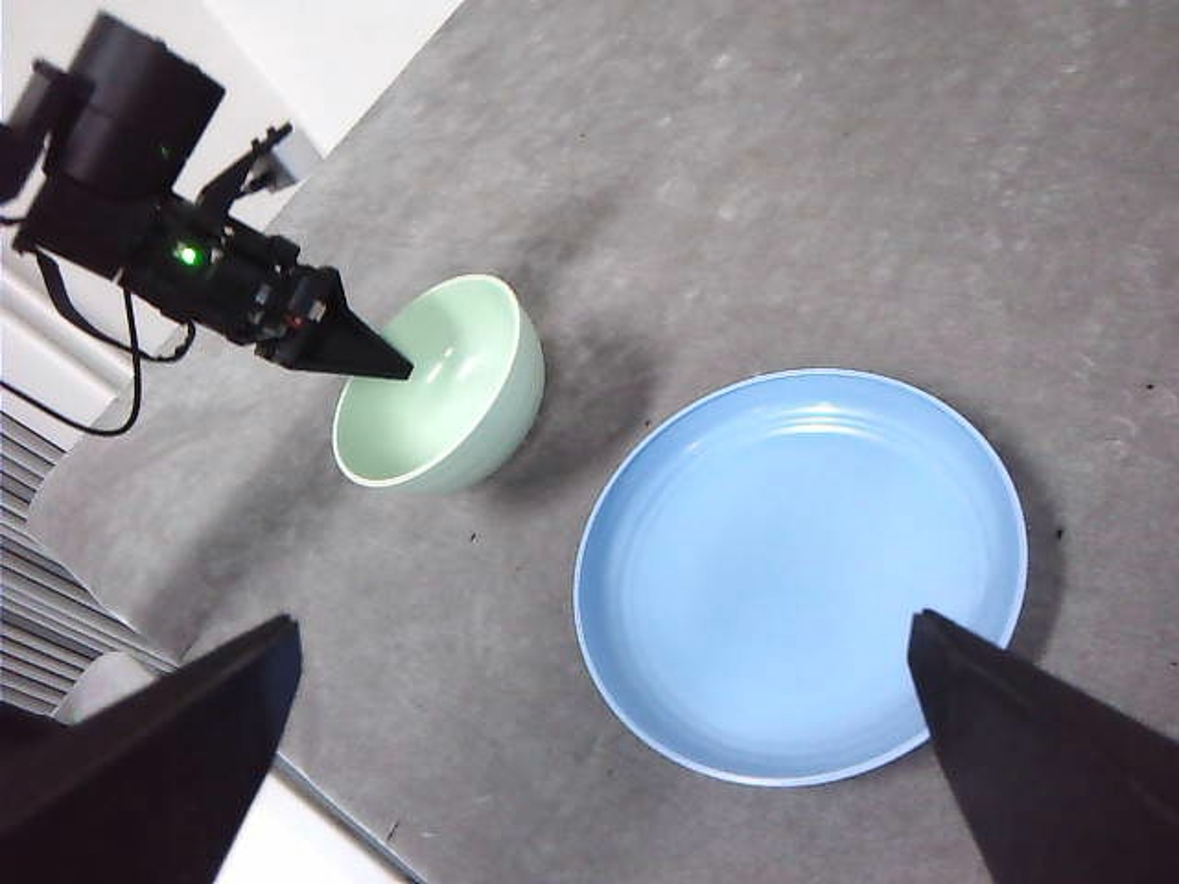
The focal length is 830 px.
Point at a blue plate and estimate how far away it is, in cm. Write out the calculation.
Pixel: (767, 542)
Edge pixels: (651, 745), (941, 403)
Apparent size = √((941 - 651)² + (745 - 403)²) = 448 px
Real size ≈ 19.4 cm
Depth = focal length × real size / apparent size = 830 × 19.4 / 448 = 35.9 cm
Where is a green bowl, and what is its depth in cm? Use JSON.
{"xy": [435, 431], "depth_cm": 52.3}
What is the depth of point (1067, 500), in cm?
35.1
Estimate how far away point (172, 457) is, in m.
0.67
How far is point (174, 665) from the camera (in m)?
0.53
